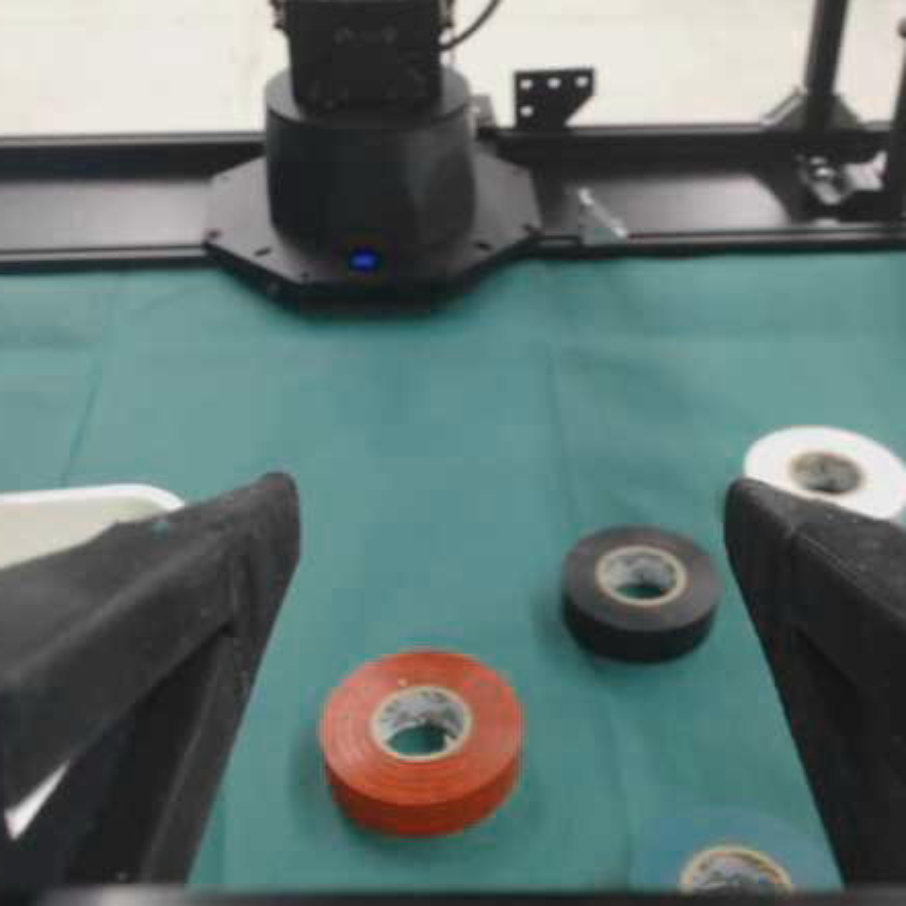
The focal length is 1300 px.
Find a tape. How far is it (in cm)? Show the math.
Pixel: (421, 732)
Edges: (320, 743), (519, 743)
Size in the image = 519 - 320 = 199 px
True size ~ 7.2 cm
Depth = focal length * true size / size in the image = 1300 * 7.2 / 199 = 47.0 cm
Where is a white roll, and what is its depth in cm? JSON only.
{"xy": [845, 468], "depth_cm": 62.2}
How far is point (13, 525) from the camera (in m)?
0.542
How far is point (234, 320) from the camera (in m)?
0.741
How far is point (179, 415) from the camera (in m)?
0.668
